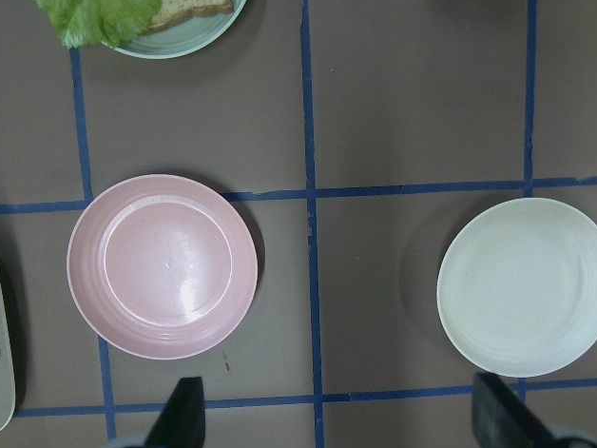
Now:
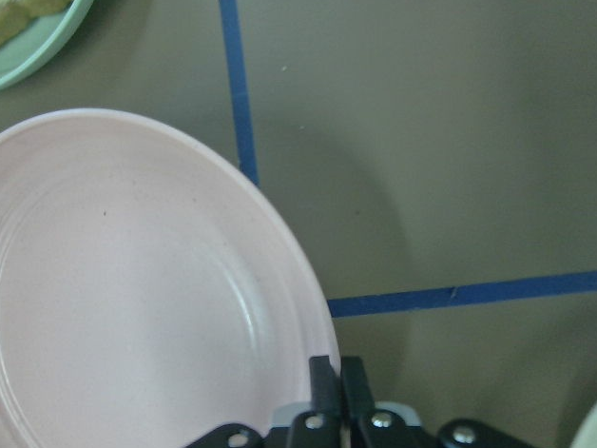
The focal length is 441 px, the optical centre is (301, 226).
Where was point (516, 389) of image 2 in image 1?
[407, 234]
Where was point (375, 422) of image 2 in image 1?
on the gripper
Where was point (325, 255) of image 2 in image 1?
[330, 170]
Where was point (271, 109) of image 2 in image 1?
[311, 96]
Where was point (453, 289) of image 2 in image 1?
[386, 189]
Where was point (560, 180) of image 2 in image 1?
[434, 145]
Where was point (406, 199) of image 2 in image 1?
[370, 147]
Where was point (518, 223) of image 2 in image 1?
[415, 162]
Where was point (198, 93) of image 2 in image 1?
[274, 83]
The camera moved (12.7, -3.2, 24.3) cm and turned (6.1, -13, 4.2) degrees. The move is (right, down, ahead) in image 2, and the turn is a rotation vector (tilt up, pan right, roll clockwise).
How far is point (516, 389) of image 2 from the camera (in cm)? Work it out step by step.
Same point in image 1: (407, 234)
Lens distortion: small
Corrected for the turn = (407, 234) rotated by (-6.1, 13, -4.2) degrees = (524, 272)
Disparity in y = 272 - 389 = -117 px
Pixels from centre = 272 - 226 = 46 px
Depth = (focal length * move down - pixels from centre * move ahead) / disparity = (441 * (-3.2) - 46 * 24.3) / (-117) = (-1411.2 - 1117.8) / (-117) = -2529 / (-117) = 21.6 cm
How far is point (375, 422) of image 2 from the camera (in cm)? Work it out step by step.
Same point in image 1: it moves with the camera, so can't triangulate
Estimated depth ~ 11.2 cm
